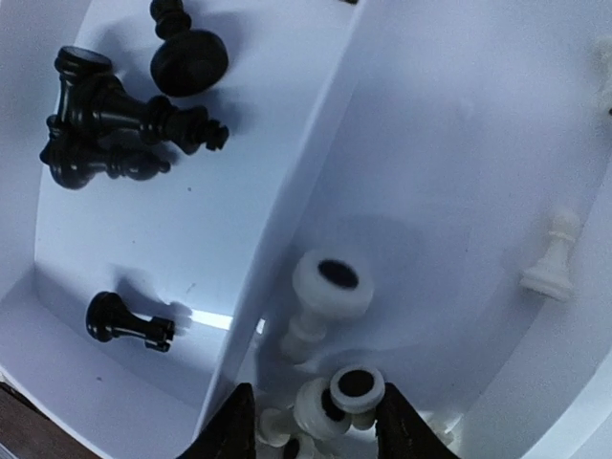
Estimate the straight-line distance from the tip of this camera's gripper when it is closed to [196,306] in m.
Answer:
0.05

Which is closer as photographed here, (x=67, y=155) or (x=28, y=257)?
(x=67, y=155)

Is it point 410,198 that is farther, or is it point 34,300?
point 34,300

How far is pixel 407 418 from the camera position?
6.9 cm

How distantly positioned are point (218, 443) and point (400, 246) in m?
0.07

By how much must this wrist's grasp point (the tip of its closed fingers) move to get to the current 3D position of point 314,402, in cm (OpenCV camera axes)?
(-0.1, -0.8, -1.3)

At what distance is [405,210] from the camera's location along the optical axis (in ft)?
0.26

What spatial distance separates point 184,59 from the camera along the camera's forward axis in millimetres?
67

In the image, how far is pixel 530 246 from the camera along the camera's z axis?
2.98 inches

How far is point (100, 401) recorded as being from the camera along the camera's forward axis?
0.287 feet

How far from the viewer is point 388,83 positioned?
0.241 feet

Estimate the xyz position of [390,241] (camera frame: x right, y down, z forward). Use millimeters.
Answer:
(21, 4, 82)

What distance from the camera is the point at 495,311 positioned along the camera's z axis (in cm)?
8.1

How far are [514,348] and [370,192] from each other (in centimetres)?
6.7

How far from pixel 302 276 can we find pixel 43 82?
109mm

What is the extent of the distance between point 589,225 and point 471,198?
0.04 metres

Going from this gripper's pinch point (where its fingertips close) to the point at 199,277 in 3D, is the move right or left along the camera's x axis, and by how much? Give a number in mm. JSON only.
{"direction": "left", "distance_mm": 35}

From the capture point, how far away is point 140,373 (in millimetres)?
106

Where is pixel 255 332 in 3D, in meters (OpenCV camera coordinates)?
(-0.017, 0.032, 0.094)

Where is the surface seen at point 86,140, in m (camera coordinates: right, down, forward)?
(-0.066, -0.025, 0.077)

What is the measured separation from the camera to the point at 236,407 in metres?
0.08
